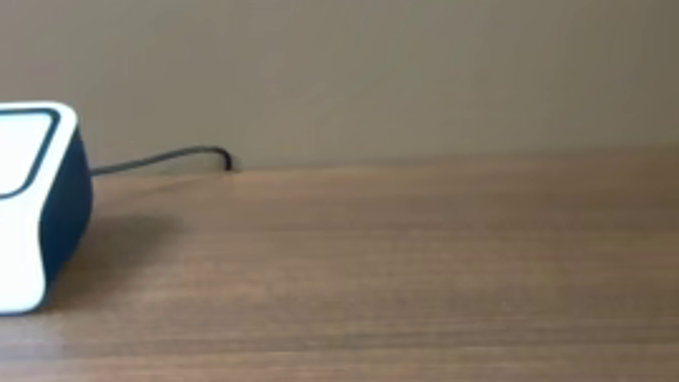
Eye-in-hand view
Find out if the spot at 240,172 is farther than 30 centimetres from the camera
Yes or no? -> Yes
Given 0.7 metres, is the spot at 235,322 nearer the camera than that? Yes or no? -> Yes
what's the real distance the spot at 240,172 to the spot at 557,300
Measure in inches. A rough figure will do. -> approx 11 inches
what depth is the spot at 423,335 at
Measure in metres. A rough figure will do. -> I'd estimate 0.43 metres.
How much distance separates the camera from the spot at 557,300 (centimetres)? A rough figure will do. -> It's roughly 45 centimetres from the lens.
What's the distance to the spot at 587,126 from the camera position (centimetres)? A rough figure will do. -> 62 centimetres.
